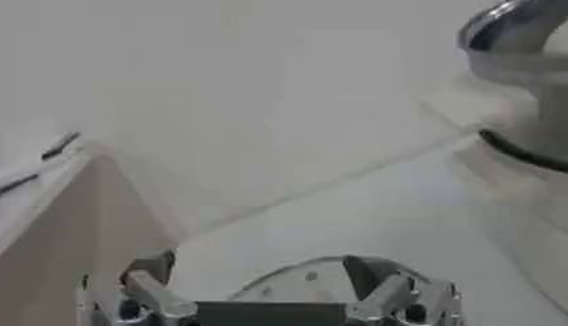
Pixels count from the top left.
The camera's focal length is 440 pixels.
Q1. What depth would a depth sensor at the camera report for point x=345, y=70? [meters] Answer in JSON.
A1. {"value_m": 0.660}

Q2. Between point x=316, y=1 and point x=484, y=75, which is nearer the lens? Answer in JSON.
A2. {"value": "point x=484, y=75"}

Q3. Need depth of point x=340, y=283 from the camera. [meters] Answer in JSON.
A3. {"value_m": 0.489}

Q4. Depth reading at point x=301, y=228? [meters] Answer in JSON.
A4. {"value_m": 0.631}

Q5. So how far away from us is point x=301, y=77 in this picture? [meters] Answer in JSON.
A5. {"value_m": 0.660}

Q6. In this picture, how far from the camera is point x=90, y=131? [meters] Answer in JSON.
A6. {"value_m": 0.673}

